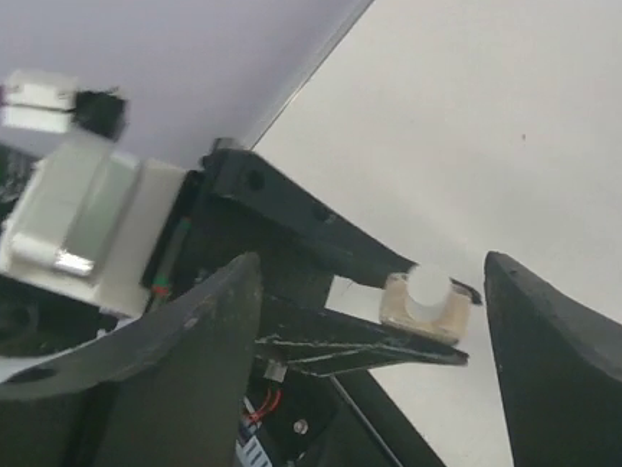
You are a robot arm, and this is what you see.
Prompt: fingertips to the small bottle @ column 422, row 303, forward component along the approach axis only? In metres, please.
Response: Around 0.028 metres forward.

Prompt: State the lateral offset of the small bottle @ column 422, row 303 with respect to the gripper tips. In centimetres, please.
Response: It's 1.9 centimetres to the right.

